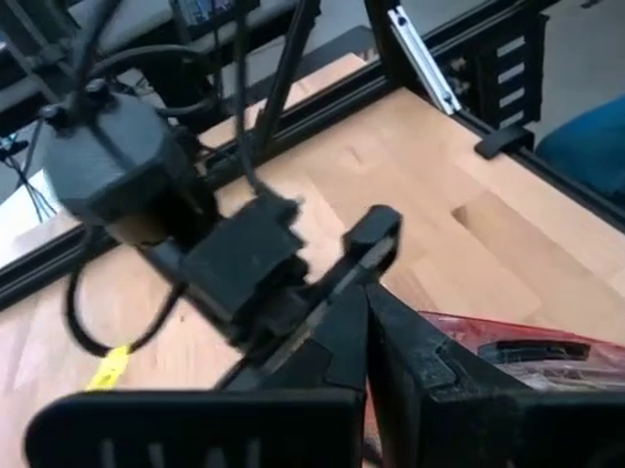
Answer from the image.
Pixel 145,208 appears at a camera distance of 210 mm.
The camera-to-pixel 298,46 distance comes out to 518 mm.
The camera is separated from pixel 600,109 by 658 mm.
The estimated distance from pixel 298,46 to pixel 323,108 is 103 mm.
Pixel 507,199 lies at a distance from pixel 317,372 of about 386 mm.
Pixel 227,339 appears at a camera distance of 226 mm.
